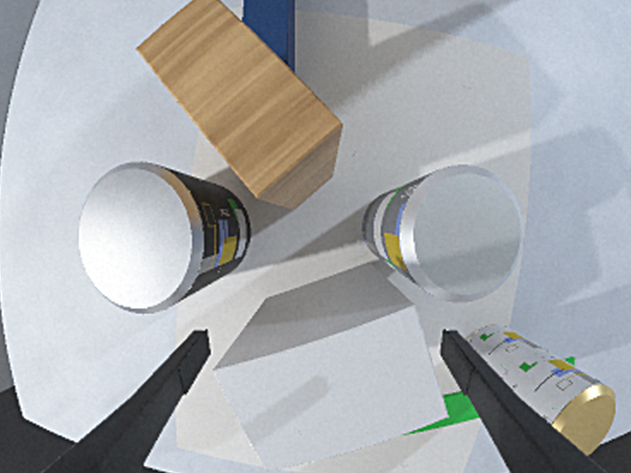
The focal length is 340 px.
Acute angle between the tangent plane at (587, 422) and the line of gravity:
90°
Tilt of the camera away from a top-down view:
3°
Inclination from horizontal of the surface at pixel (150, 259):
0°
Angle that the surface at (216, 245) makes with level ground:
90°
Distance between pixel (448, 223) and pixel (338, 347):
60 millimeters
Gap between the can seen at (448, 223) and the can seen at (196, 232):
81 millimeters
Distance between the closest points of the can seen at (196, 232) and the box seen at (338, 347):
32 millimeters
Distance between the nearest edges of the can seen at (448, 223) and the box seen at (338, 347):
6 millimeters
